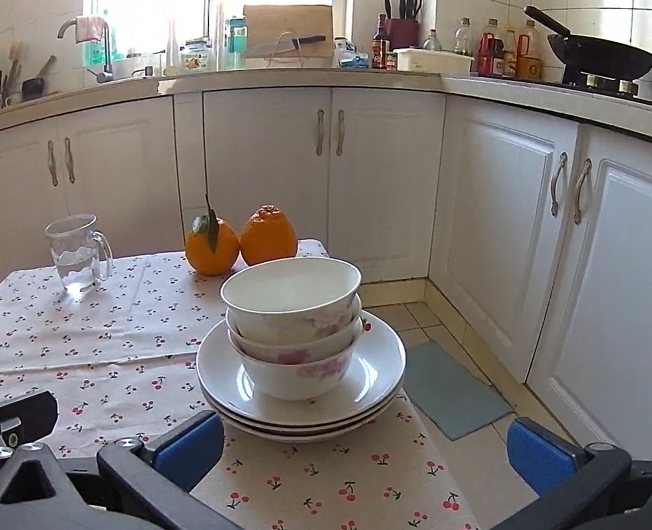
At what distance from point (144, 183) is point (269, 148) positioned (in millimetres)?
388

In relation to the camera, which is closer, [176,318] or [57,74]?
[176,318]

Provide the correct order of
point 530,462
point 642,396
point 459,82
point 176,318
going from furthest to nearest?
point 459,82 > point 642,396 > point 176,318 > point 530,462

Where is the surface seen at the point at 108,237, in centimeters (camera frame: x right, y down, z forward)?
(-68.5, -10.1, 127.3)

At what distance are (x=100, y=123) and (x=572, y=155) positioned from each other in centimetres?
122.5

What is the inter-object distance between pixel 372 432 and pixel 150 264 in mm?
456

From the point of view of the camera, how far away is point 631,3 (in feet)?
3.178

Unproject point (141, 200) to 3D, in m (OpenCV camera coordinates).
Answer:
(-0.562, -0.206, 1.258)

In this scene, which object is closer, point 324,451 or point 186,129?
point 324,451

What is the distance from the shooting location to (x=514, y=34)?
1438 mm

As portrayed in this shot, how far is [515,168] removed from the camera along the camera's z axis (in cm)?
100.3

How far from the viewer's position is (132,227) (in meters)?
1.283

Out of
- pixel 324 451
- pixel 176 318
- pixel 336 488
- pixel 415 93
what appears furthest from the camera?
pixel 415 93

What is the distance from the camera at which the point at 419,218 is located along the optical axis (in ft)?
4.865

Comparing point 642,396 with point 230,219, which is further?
point 230,219

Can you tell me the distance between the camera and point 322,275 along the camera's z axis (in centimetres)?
36.1

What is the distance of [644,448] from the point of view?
0.625 metres

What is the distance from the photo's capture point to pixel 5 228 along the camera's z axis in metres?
1.159

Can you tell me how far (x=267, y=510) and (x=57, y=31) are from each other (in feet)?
6.112

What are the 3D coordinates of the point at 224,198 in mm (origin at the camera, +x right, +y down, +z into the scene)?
(-310, -206, 1320)

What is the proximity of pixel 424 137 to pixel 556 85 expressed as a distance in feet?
1.876

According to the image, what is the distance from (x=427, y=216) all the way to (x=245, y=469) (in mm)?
1291

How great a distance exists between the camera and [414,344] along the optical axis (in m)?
1.378
